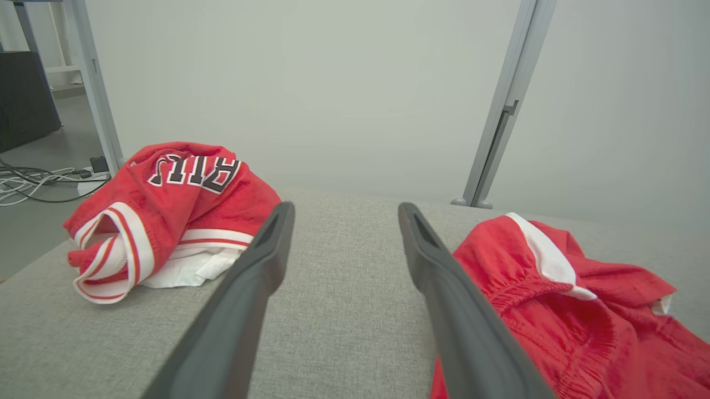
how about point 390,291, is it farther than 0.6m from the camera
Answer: nope
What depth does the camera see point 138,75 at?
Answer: ~0.638m
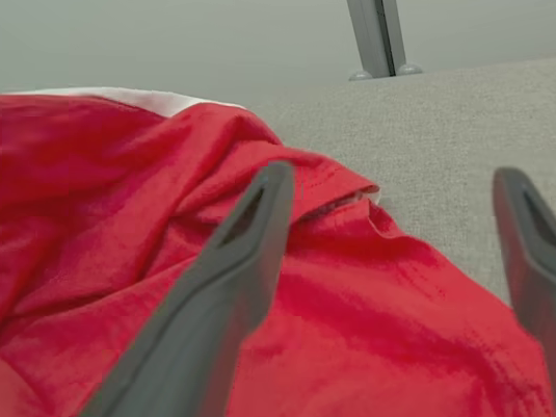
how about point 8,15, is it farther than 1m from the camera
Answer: nope
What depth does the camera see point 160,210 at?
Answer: ~0.248m
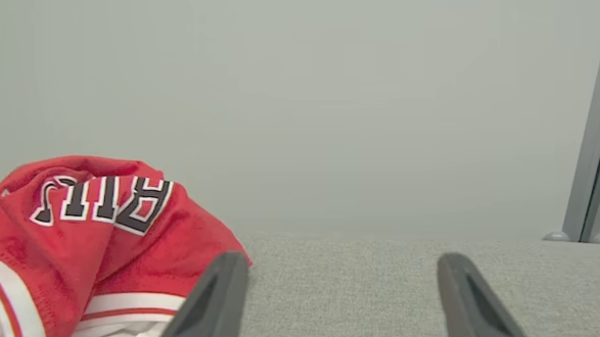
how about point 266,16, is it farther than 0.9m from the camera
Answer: nope
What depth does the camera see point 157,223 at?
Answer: ~0.309m
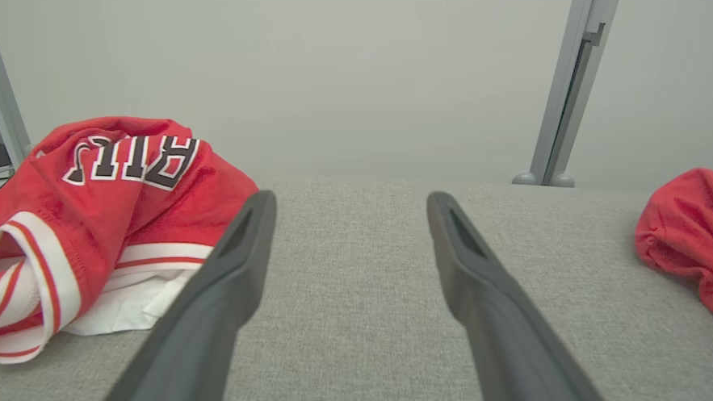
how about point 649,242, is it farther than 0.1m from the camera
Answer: yep
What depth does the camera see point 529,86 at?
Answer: ~0.619m
